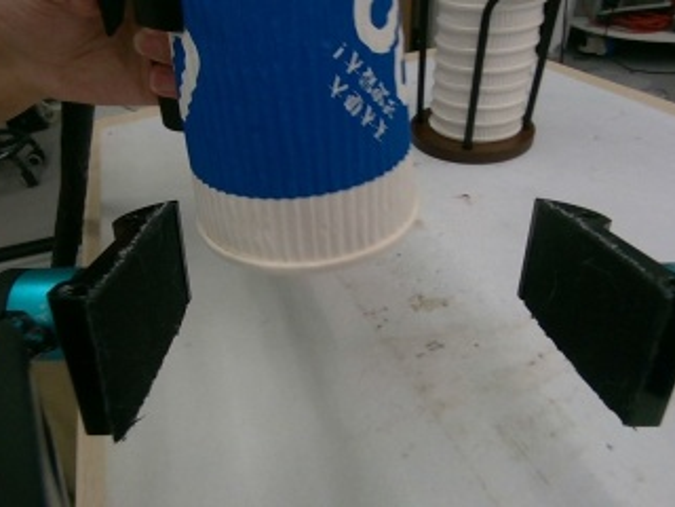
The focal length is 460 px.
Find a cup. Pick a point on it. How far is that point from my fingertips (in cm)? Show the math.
Where the fingertips would meet: pixel (354, 279), depth: about 11.2 cm
Cup: pixel (300, 127), depth: about 10.8 cm
Ahead = object depth - fingertip depth = 10.8 - 11.2 = -0.4 cm
Right of the fingertips: about -1.3 cm
Down from the fingertips: about -3.6 cm
Total distance = sqrt(ahead^2 + right^2 + down^2) = sqrt((-0.4)^2 + (-1.3)^2 + (-3.6)^2) = 3.8 cm
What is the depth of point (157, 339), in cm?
9.3
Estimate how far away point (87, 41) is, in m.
0.212
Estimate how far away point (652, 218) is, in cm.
30.1
